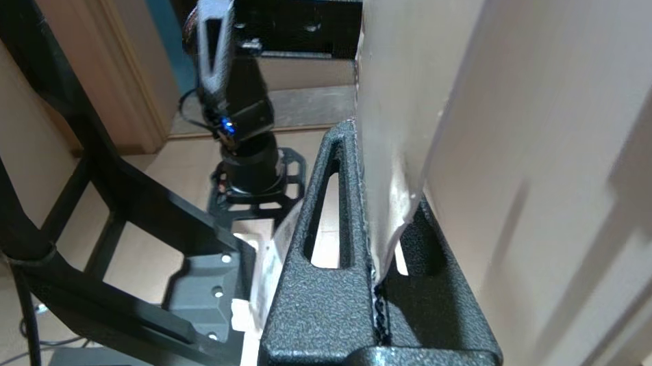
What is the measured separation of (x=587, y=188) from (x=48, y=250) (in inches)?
19.04

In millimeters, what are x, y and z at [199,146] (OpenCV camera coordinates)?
(-422, -120, 1456)

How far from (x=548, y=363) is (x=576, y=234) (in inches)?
8.77

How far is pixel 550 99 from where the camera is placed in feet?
1.714

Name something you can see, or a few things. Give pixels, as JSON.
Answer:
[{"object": "card", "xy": [396, 83]}]

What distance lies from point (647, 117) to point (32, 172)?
4.701ft

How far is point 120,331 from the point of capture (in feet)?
0.809

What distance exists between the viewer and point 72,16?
3.791ft

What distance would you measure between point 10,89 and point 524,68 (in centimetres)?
129.8

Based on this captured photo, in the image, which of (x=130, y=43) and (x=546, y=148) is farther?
(x=130, y=43)

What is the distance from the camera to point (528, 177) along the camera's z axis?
0.617m

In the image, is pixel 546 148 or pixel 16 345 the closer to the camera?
pixel 546 148

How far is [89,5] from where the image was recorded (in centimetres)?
115.1

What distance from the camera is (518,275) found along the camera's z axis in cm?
69.6

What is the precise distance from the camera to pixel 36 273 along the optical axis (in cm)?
20.7

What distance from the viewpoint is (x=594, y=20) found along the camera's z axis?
0.416m

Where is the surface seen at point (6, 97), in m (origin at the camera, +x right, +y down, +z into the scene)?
(-0.874, -0.233, 1.165)

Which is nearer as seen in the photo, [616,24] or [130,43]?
[616,24]
